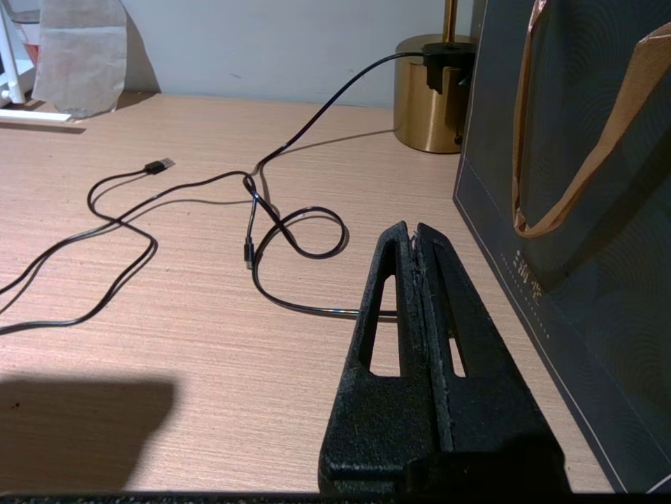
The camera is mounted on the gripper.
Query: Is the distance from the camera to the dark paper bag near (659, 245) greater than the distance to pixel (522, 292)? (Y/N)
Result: N
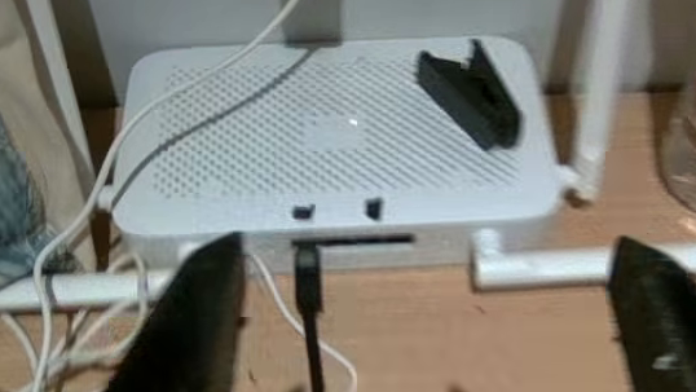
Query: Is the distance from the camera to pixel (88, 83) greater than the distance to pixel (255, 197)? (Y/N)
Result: Y
